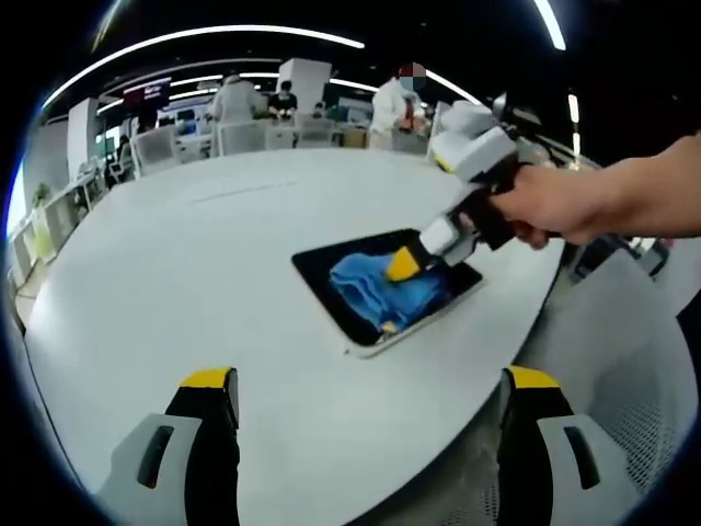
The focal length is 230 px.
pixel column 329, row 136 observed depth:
290 cm
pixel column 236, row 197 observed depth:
44 cm
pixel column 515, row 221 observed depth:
18 cm
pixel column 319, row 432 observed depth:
13 cm
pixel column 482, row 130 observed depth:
16 cm
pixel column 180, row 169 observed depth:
67 cm
